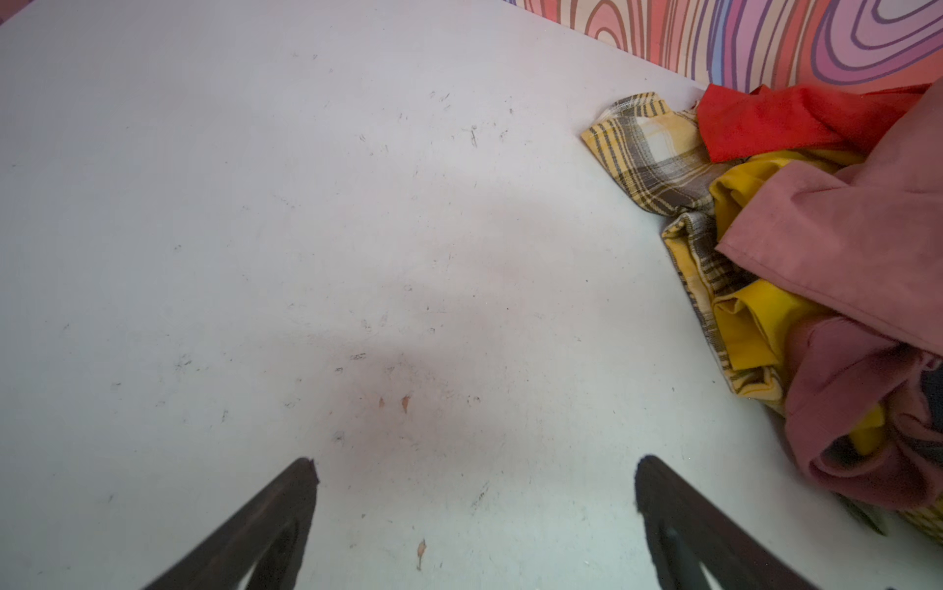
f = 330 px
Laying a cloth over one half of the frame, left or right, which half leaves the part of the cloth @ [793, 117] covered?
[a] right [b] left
a
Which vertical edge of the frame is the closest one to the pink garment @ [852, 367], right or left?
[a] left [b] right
b
